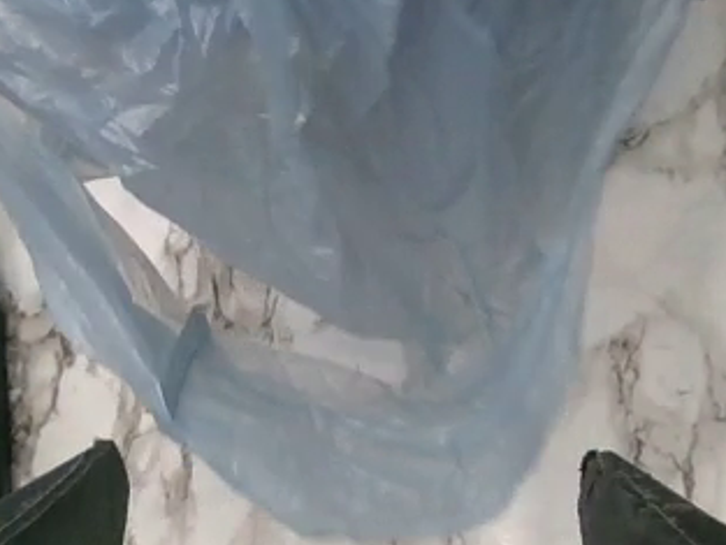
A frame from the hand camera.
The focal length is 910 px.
<question>For this image, determine the depth of point (x=77, y=518).</question>
<answer>12.6cm.</answer>
<question>Which has the lower depth value, point (x=305, y=5) or point (x=673, y=179)?</question>
<answer>Point (x=305, y=5).</answer>
<question>Does point (x=420, y=24) sit beyond the 10cm mark from the camera? Reply YES or NO.</question>
<answer>YES.</answer>
<question>Checking: how far is point (x=91, y=133) from my camera right now?</question>
<answer>15.8cm.</answer>
